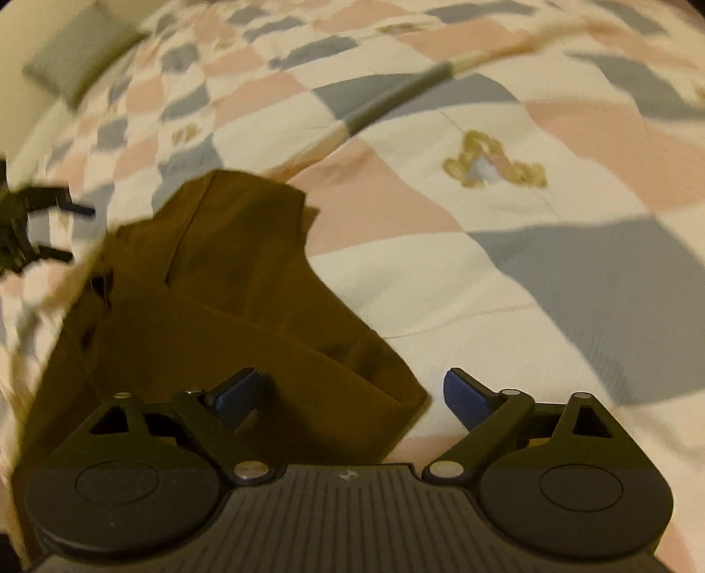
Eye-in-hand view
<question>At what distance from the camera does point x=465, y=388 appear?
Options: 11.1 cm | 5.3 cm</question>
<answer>11.1 cm</answer>
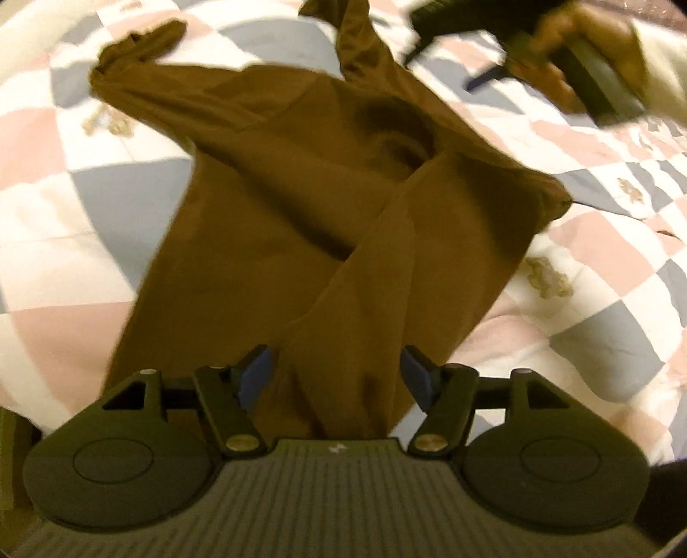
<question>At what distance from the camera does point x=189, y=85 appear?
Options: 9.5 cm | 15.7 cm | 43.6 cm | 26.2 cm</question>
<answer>26.2 cm</answer>
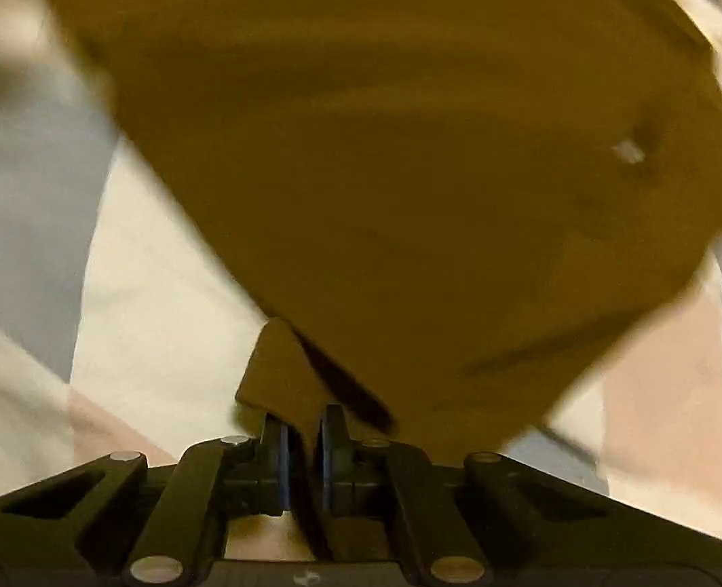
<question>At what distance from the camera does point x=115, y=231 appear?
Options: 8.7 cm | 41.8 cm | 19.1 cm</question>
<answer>19.1 cm</answer>
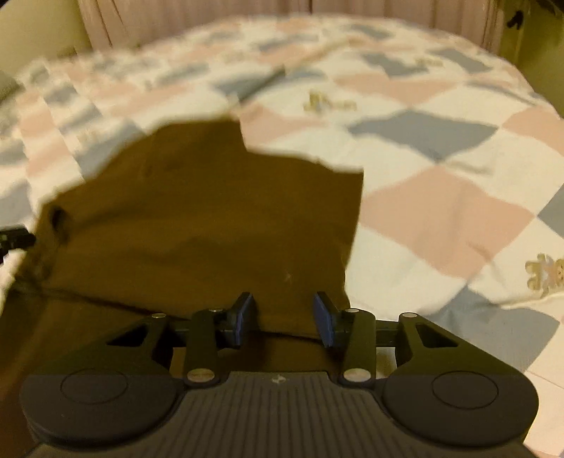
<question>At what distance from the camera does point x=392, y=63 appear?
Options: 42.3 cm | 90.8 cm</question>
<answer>42.3 cm</answer>
